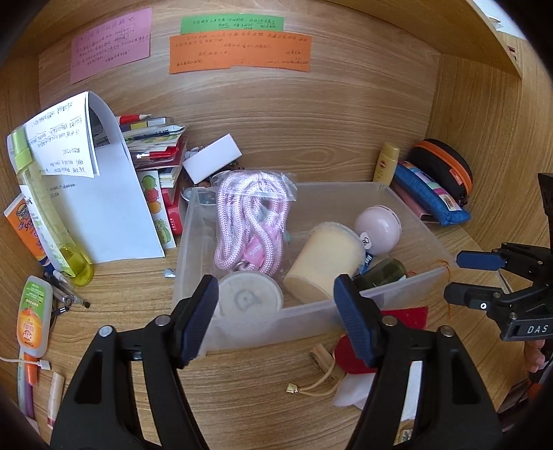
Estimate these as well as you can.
Quick one: the spot at pixel (238, 368) or the spot at pixel (363, 114), which is farther out from the camera?
spot at pixel (363, 114)
Please determine whether the spot at pixel (293, 356) is closer to the camera than the spot at pixel (257, 398). (Y/N)
N
How far does the camera sit from the spot at pixel (198, 358), in mm? Leave out the unit.
156
